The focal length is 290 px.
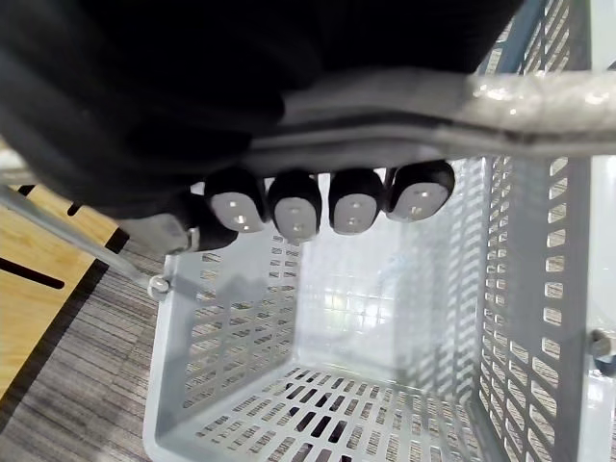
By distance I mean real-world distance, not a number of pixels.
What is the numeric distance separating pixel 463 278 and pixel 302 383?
205 millimetres

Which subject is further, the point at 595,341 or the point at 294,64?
the point at 595,341

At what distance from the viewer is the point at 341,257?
14.39 inches

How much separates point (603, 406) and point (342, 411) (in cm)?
18.5

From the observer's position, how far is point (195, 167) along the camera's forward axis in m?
0.068

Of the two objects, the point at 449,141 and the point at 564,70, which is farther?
the point at 564,70

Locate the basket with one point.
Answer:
(540, 290)

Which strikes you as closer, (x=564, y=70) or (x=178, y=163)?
(x=178, y=163)

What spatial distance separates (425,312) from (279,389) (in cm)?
17.7

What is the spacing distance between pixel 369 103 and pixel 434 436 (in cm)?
26.9

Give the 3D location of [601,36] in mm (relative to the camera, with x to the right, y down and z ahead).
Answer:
(116, -79, 109)

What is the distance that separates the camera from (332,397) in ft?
0.883

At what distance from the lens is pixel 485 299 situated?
305mm

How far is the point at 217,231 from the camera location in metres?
0.097

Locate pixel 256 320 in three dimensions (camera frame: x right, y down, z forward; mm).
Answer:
(-48, 84, 315)

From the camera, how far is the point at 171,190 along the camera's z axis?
71mm

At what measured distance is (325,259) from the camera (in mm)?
373

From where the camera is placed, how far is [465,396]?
28.4 cm
